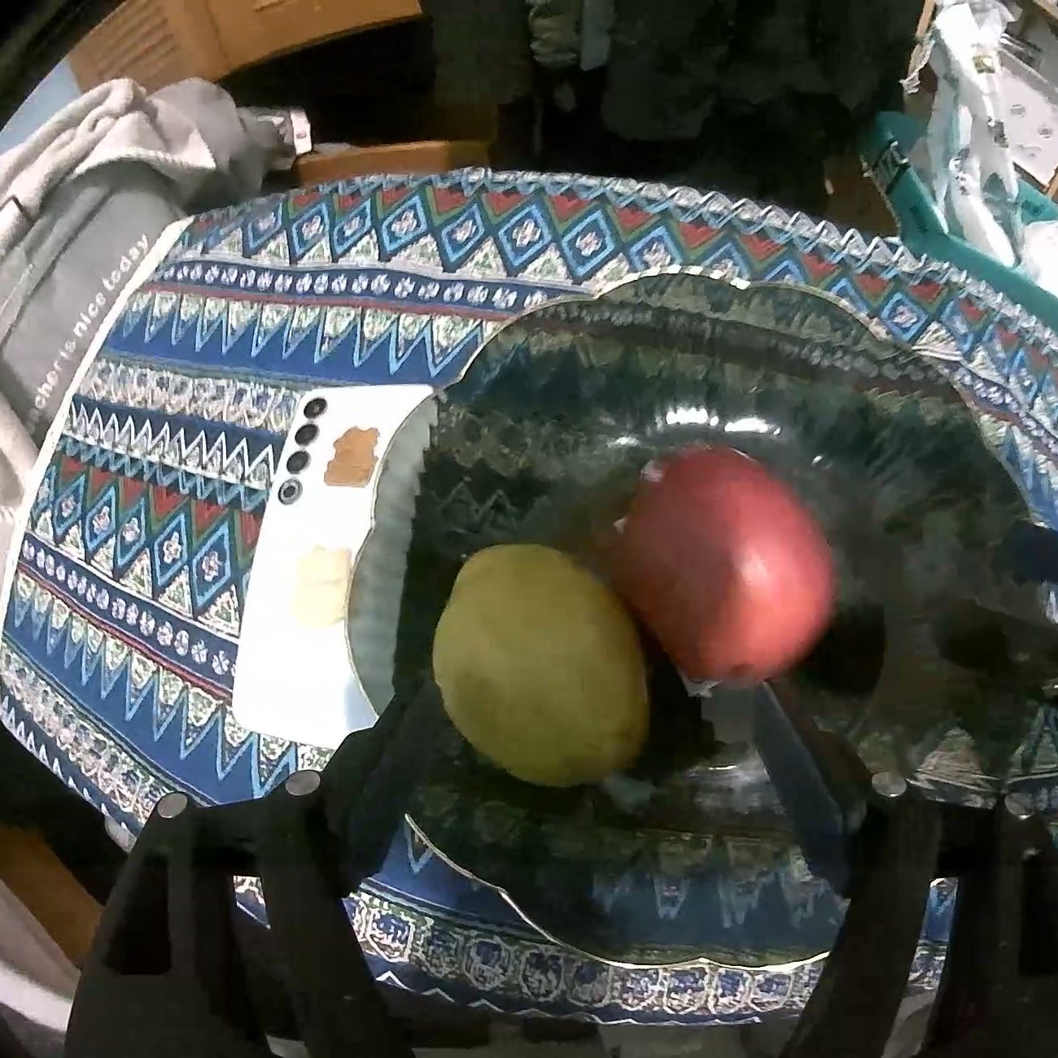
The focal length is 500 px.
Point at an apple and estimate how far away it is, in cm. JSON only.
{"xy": [728, 562], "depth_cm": 12.3}
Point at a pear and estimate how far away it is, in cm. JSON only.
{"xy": [541, 664], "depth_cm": 12.4}
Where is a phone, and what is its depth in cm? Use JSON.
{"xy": [305, 570], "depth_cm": 18.0}
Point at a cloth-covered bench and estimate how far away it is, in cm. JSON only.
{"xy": [216, 505], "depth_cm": 19.3}
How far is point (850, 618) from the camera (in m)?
0.180
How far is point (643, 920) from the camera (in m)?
0.142
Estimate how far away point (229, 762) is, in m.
0.154
